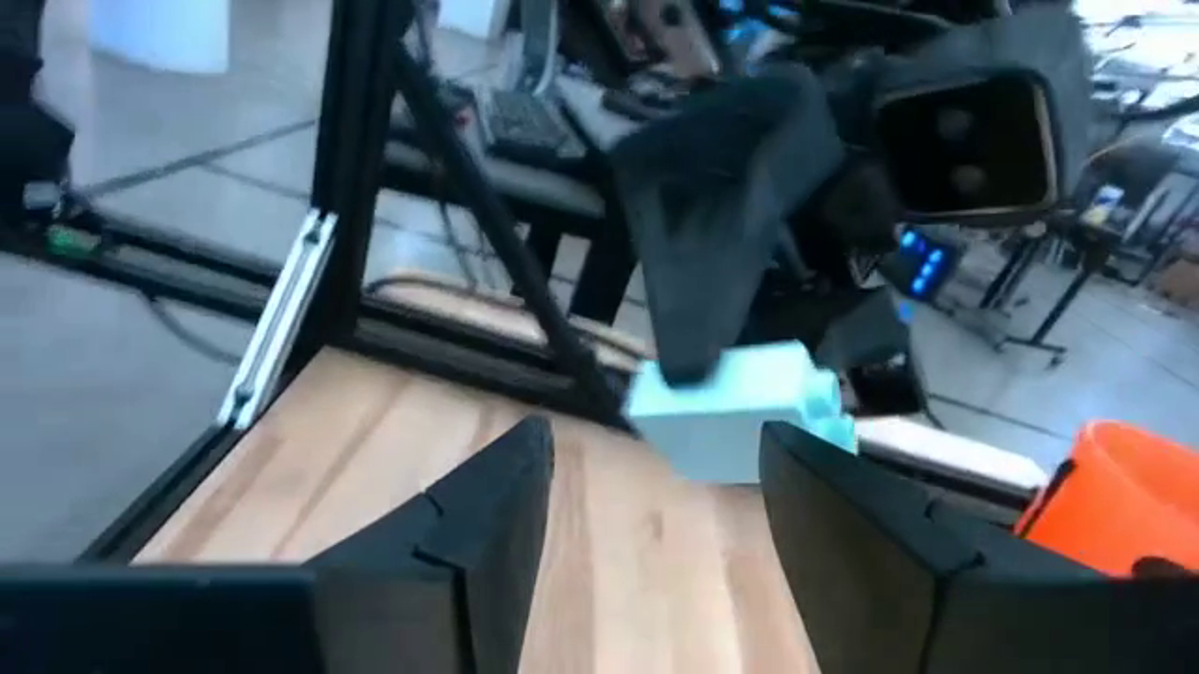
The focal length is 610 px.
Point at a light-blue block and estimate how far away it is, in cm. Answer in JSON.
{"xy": [701, 420], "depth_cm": 12.7}
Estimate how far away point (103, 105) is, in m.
2.777
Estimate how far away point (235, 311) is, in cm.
45.9
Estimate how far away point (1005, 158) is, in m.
0.166
